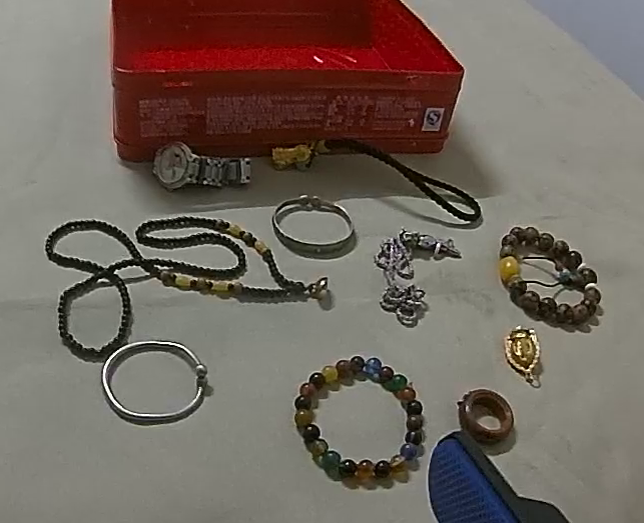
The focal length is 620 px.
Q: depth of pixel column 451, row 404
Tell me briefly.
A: 296 millimeters.
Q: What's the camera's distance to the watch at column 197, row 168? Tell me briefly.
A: It's roughly 376 millimeters from the lens.
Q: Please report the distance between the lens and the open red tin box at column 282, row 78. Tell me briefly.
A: Estimated at 383 millimeters.
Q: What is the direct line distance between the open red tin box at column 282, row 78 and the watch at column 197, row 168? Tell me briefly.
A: ~81 millimeters
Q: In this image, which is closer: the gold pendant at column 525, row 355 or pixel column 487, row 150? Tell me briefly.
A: That's the gold pendant at column 525, row 355.
